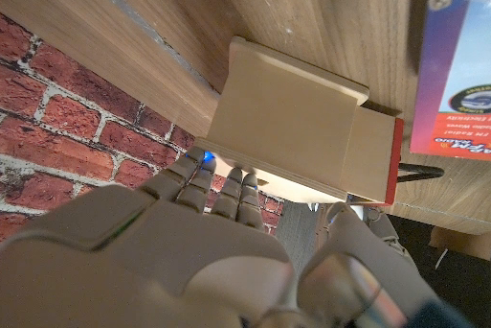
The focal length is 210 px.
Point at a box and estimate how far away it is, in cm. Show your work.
Position in the image: (290, 131)
Edges: (218, 101), (396, 168)
Size in pixels = sqrt((396 - 218)^2 + (168 - 101)^2) = 190 px
Real size: about 19.2 cm
Depth = focal length * real size / size in pixels = 210 * 19.2 / 190 = 21.2 cm
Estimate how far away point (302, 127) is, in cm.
20.4
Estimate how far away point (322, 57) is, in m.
0.20
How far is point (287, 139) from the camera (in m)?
0.20
